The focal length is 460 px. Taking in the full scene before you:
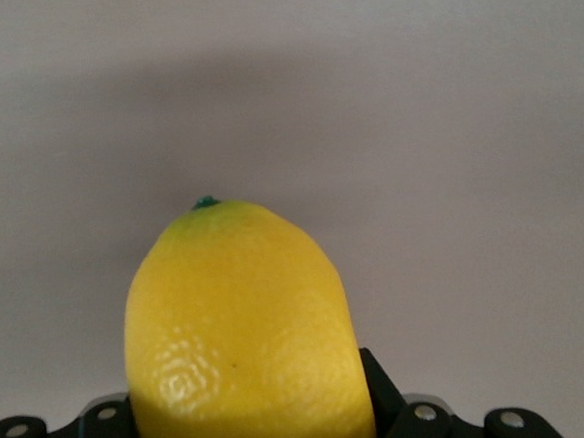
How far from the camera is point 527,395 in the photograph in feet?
1.400

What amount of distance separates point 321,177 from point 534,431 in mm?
260

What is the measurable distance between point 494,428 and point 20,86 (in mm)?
360

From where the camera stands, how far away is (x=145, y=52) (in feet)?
1.029

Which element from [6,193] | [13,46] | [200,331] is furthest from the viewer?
[6,193]

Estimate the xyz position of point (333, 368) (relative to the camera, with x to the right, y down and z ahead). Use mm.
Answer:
(11, 41, 126)

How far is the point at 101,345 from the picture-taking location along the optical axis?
0.421 meters

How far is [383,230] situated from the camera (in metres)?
0.364

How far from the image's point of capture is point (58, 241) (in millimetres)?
379

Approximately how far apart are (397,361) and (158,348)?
33.0cm

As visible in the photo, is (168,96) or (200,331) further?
(168,96)

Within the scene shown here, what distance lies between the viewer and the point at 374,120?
32.8 cm

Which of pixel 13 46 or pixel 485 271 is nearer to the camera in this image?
pixel 13 46

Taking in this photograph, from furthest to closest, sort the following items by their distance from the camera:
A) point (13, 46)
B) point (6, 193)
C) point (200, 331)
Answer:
point (6, 193)
point (13, 46)
point (200, 331)

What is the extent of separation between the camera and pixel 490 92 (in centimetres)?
31.7

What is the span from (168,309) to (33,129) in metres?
0.278

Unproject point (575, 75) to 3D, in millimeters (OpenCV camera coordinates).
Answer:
(198, -100, 309)

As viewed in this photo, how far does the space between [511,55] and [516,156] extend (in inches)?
2.92

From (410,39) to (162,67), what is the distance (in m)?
0.174

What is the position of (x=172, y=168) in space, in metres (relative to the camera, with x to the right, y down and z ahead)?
(-0.092, -0.039, 0.349)

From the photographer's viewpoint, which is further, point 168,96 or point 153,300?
point 168,96

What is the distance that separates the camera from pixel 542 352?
40.6cm

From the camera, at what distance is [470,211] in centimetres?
35.5
